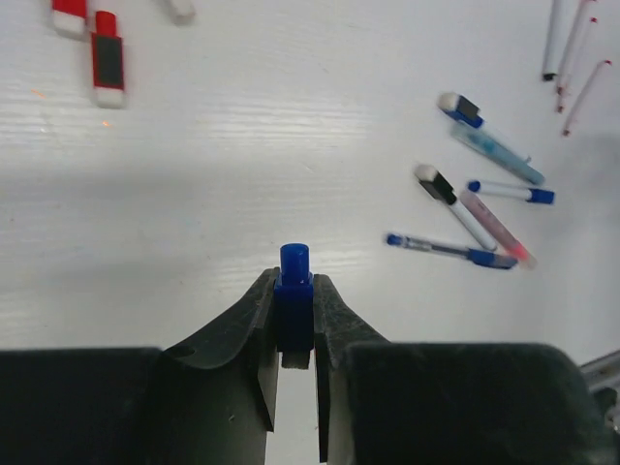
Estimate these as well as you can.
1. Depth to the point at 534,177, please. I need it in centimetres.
approximately 32.9 cm
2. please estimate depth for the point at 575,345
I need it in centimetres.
approximately 43.3 cm
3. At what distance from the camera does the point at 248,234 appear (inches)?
approximately 9.0 in
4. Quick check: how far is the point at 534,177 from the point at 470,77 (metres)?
approximately 0.110 m
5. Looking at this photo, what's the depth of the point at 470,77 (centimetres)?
approximately 28.6 cm
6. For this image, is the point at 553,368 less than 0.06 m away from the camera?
yes
